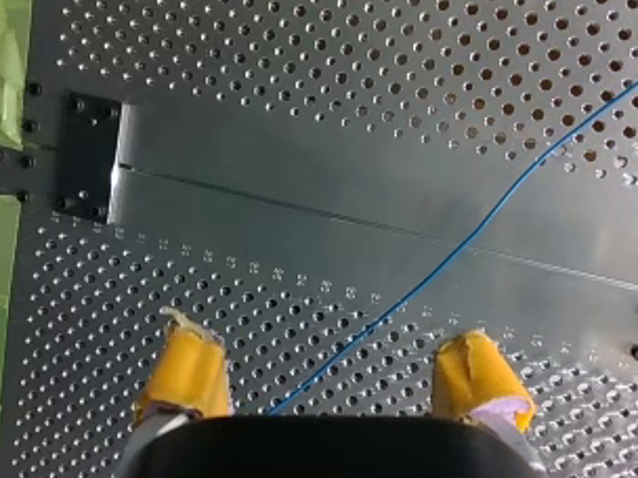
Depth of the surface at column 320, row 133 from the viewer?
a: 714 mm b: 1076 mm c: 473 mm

c: 473 mm

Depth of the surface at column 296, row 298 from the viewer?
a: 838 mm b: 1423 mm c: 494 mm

c: 494 mm

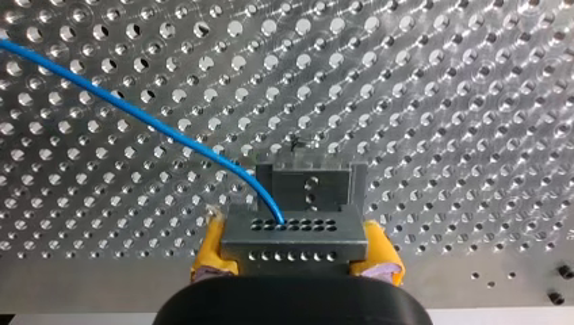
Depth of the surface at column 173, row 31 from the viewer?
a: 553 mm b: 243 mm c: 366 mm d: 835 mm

b: 243 mm

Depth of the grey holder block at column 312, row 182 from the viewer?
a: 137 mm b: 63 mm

a: 137 mm

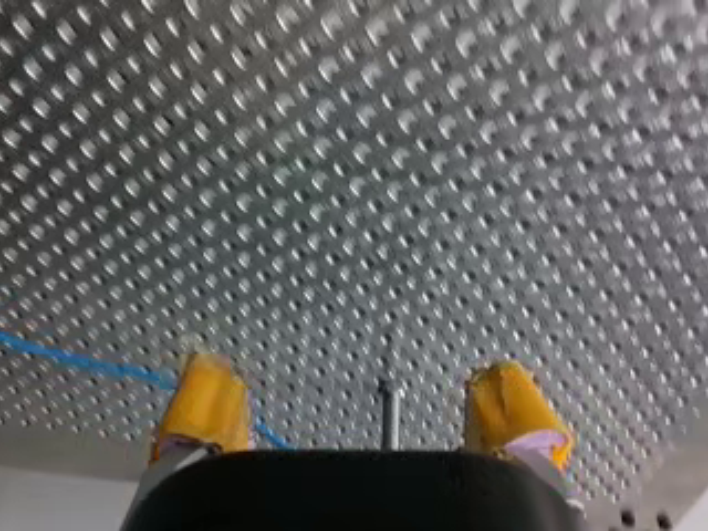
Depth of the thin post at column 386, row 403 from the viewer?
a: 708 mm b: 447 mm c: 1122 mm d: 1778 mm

b: 447 mm

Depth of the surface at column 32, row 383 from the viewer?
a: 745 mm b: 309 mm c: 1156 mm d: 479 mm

d: 479 mm

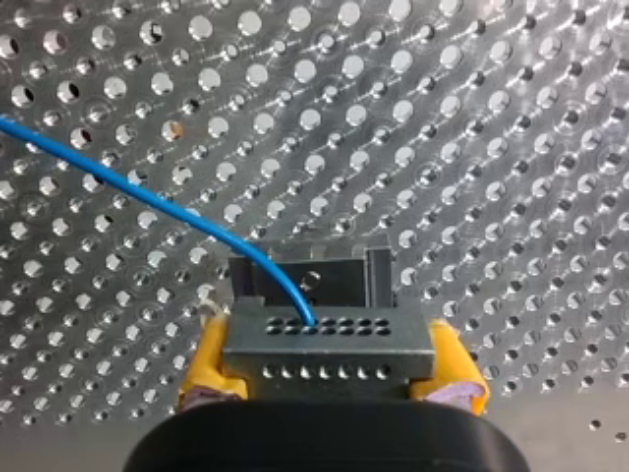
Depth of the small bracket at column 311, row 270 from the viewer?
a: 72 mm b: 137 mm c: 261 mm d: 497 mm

b: 137 mm

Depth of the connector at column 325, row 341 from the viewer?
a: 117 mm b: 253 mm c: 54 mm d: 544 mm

a: 117 mm

